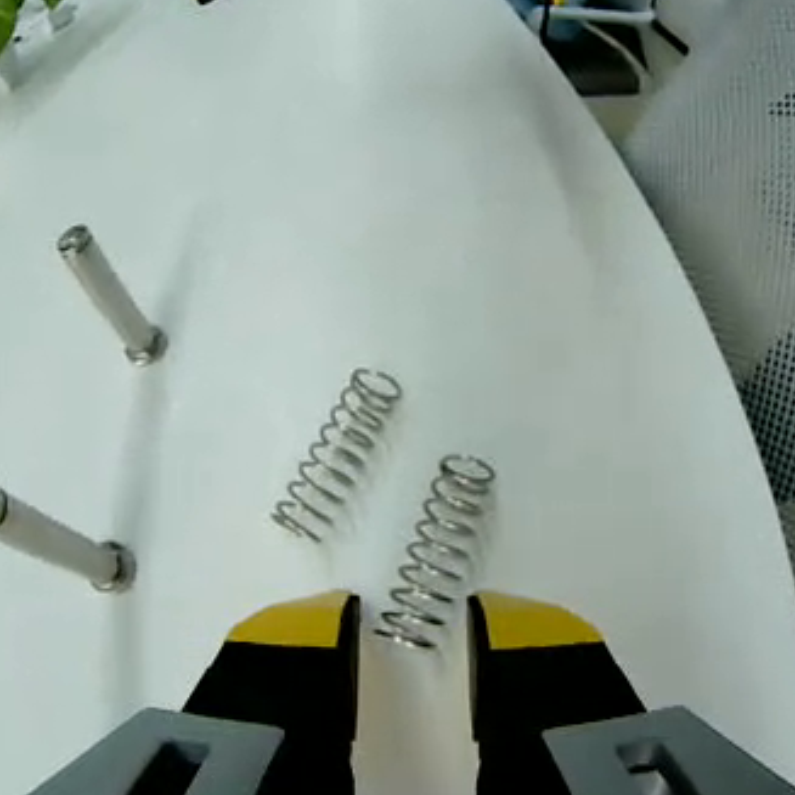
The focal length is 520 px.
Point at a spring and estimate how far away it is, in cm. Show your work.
Position in the image: (339, 455)
Opposite edges: (316, 440), (366, 469)
Apparent size = sqrt((366 - 316)^2 + (469 - 440)^2) = 58 px
True size ≈ 1.7 cm
Depth = focal length * true size / apparent size = 520 * 1.7 / 58 = 15.2 cm
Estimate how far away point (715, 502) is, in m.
0.130
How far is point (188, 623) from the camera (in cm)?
12.2
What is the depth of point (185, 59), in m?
0.329
